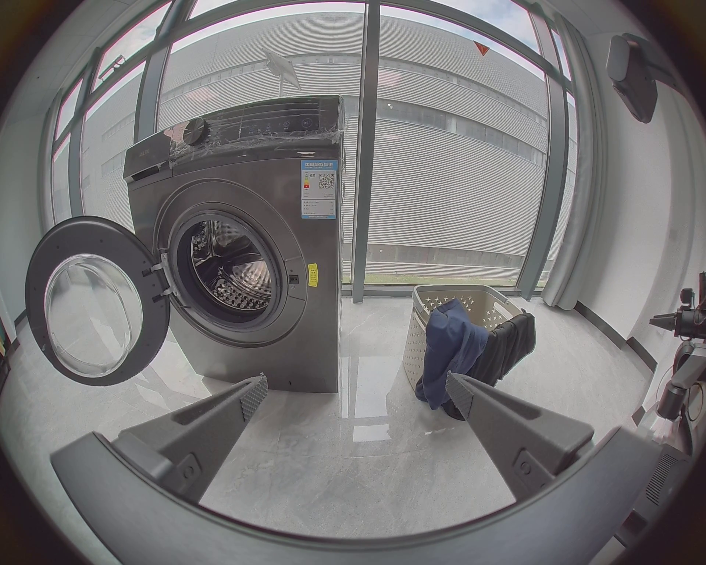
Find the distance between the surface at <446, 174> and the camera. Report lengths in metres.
1.030 m
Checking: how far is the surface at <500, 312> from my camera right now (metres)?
0.634 m
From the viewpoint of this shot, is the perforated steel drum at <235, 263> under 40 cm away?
no
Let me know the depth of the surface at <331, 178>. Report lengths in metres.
0.326 m
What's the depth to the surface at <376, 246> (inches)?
48.4 in
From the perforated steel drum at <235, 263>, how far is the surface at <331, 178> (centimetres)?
41.7 cm
